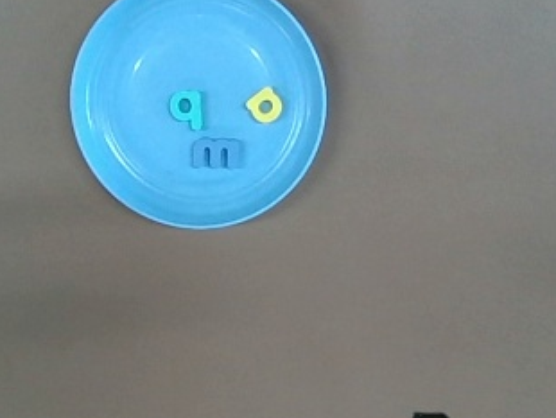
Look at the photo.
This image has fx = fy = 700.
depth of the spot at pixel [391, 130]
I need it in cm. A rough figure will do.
56 cm.
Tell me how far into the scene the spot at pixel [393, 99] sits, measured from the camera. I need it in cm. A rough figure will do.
56 cm.
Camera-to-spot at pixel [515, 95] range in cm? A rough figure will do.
56 cm.
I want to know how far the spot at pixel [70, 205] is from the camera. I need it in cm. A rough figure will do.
57 cm.
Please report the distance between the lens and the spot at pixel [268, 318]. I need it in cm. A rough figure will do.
59 cm.
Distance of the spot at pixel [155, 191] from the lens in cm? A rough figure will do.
56 cm.
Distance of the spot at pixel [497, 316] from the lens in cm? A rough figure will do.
60 cm.
